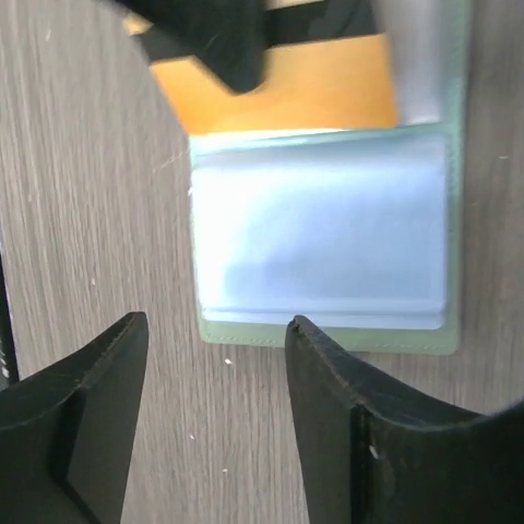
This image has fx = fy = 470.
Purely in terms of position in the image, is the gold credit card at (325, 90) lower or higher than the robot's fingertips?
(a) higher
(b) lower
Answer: a
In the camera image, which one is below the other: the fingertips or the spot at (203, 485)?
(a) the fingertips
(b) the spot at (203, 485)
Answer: b
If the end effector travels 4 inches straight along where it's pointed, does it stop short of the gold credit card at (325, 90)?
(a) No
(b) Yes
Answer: a
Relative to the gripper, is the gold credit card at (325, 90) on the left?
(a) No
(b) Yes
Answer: a
